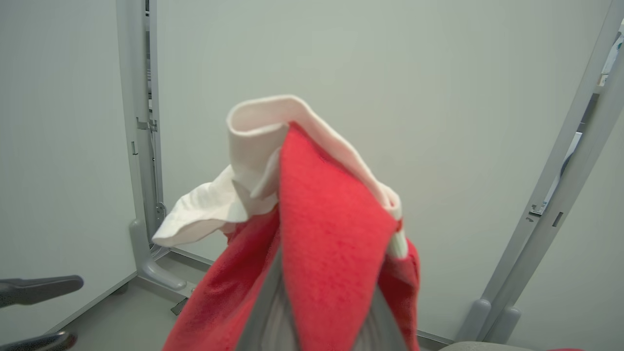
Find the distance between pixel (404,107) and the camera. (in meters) Its depth is about 0.508 meters.
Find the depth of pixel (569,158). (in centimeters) The camera is 46.3 centimeters from pixel (569,158).
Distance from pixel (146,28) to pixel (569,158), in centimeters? Straight line: 99.9 centimeters.
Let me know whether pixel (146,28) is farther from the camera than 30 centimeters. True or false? True.
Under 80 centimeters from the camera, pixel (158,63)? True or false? True.
